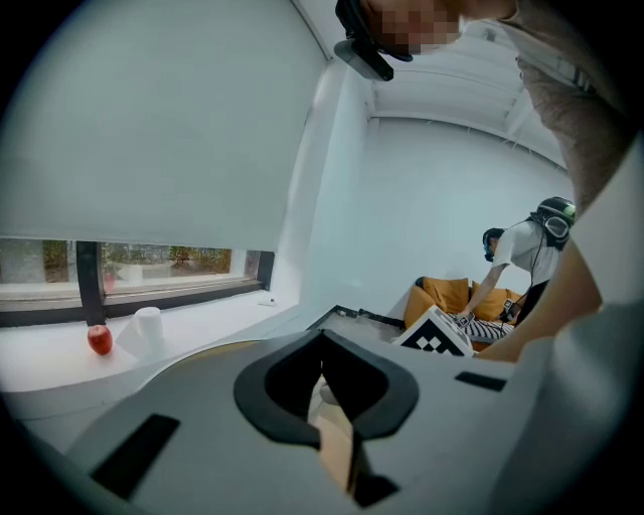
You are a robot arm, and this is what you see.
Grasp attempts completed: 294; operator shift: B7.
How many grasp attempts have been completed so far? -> So far, 294 grasp attempts have been completed.
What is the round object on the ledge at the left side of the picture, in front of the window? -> A red apple.
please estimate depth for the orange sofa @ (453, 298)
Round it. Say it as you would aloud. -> one hundred twenty-two centimetres
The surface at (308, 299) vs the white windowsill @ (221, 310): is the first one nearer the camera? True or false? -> false
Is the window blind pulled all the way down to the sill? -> No, there's a gap below it.
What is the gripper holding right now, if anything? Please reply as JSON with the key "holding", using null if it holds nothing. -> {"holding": null}
